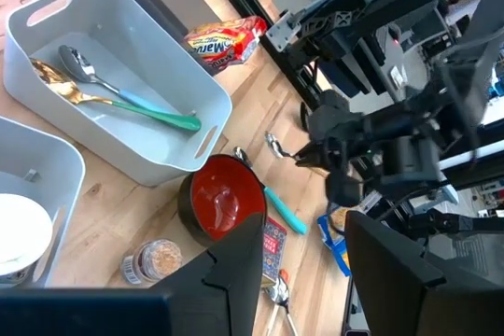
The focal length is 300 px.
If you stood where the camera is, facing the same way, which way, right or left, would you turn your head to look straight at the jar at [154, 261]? left
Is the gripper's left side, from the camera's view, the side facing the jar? yes
